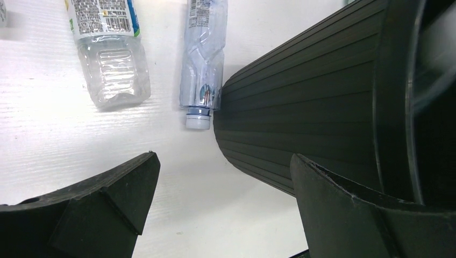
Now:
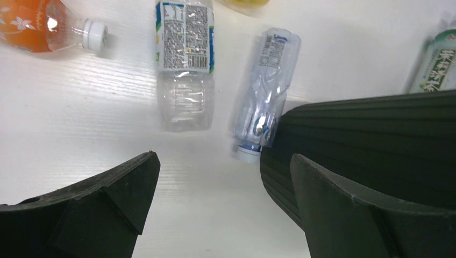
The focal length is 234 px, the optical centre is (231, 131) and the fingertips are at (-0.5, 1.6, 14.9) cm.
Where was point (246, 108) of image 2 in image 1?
[187, 76]
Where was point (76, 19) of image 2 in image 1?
out of view
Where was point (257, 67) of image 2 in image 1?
[187, 30]
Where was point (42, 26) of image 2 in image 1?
out of view
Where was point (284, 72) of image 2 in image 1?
[216, 30]
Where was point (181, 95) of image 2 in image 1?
[107, 63]
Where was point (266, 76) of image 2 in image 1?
[198, 37]
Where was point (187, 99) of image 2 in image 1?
[115, 67]
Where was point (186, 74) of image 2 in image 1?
[108, 38]
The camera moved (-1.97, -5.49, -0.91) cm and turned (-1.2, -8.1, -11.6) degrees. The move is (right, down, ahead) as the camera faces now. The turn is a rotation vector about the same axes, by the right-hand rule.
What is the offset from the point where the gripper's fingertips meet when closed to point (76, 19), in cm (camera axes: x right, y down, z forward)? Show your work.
Same point in image 1: out of view, so can't triangulate
Depth by eye ≈ 23.7 cm
Right of the camera ≈ -15.9 cm
Down from the camera ≈ -11.6 cm
Offset = (right, down, depth) − fingertips = (-15.9, -11.6, 23.7) − (-0.5, 1.6, 14.9) = (-15.4, -13.2, 8.8) cm
Is that point where the fingertips would close? no
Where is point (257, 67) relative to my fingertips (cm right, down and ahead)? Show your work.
Same point in image 1: (187, 30)
Lens distortion: small
With the camera's turn undone = (187, 30) rotated by (1.2, 8.1, 11.6) degrees = (242, 22)
Parallax in y = 22 − 67 = -45 px
Pixels from centre = 22 − 131 = -109 px
Depth = (focal length × move down − pixels from centre × move ahead) ÷ parallax = (234 × (-5.49) − (-109) × (-0.91)) ÷ (-45) = (-1284.66 − 99.19) ÷ (-45) = -1383.85 ÷ (-45) = 30.8 cm
Right of the camera = (x − centre x) × depth ÷ focal length = (257 − 231) × 30.8 ÷ 234 = 3.4 cm
Down from the camera = (y − centre y) × depth ÷ focal length = (67 − 131) × 30.8 ÷ 234 = -8.4 cm
Offset = (right, down, depth) − fingertips = (3.4, -8.4, 30.8) − (-0.5, 1.6, 14.9) = (3.9, -10.0, 15.9) cm
Is that point where the fingertips would close? no
